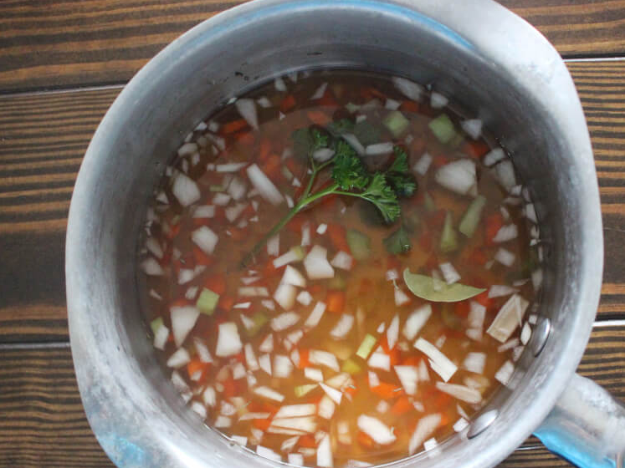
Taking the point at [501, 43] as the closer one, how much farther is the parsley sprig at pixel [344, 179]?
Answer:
Approximately 47 mm.
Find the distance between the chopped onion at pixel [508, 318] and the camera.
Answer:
Roughly 306 mm.
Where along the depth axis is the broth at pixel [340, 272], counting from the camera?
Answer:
308 mm from the camera.
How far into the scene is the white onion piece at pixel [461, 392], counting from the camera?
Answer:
Depth: 307 mm.
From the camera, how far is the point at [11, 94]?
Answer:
Roughly 346 mm.
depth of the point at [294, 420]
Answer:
I'd say 310 mm.
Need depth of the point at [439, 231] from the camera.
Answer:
It's 304 mm away.
